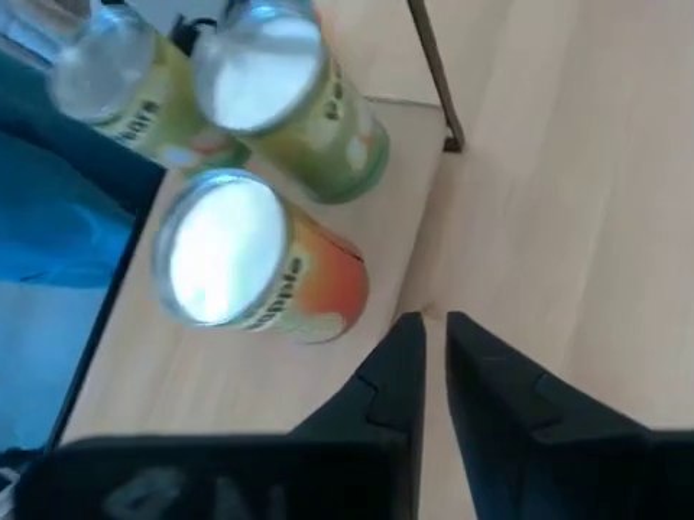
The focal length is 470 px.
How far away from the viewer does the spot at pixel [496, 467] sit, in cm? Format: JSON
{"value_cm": 7.3}
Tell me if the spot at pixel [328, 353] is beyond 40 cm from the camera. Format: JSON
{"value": false}
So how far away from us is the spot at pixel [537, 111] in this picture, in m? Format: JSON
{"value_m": 0.304}
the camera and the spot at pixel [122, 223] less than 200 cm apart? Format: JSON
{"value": true}
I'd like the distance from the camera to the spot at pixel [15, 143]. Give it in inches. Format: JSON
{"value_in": 29.9}
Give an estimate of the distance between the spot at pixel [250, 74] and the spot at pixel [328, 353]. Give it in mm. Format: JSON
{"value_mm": 154}
